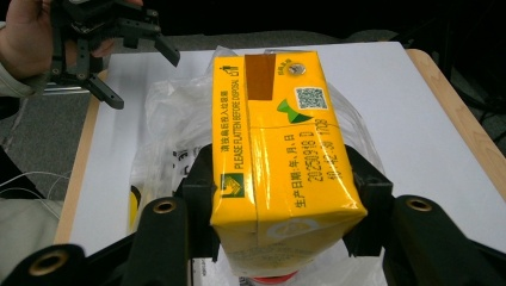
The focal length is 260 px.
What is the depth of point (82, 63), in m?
0.273
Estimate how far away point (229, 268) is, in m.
0.258
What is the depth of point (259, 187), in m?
0.070
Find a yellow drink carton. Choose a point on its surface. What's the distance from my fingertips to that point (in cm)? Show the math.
Where the fingertips would meet: at (273, 158), depth: about 11.2 cm
Yellow drink carton: at (289, 207), depth: about 6.7 cm
Forward = object depth - fingertip depth = 6.7 - 11.2 = -4.5 cm
Right of the fingertips: about 0.1 cm
Down from the fingertips: about 1.0 cm
Distance = sqrt(forward^2 + right^2 + down^2) = sqrt((-4.5)^2 + 0.1^2 + 1.0^2) = 4.6 cm
